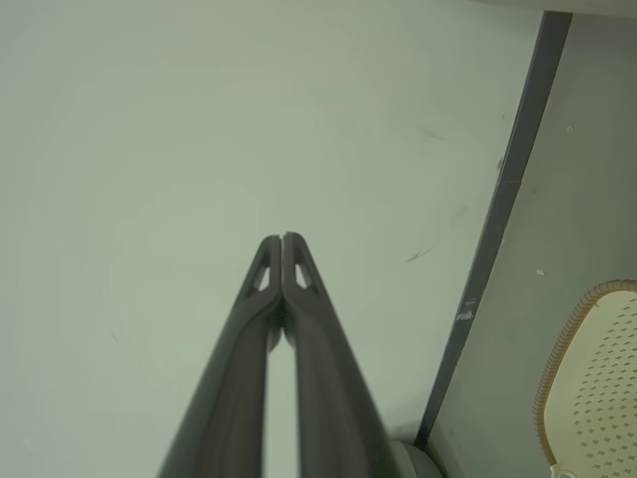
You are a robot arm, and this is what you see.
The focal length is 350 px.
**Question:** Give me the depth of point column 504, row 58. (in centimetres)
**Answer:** Point column 504, row 58 sits about 52.4 centimetres away.

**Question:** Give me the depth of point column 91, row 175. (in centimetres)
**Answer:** Point column 91, row 175 sits about 41.2 centimetres away.

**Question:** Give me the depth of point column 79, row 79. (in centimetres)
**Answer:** Point column 79, row 79 sits about 36.7 centimetres away.

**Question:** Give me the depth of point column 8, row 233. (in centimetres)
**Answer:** Point column 8, row 233 sits about 40.9 centimetres away.

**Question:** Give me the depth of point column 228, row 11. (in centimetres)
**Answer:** Point column 228, row 11 sits about 40.0 centimetres away.

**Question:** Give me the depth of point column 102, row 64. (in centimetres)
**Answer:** Point column 102, row 64 sits about 37.2 centimetres away.

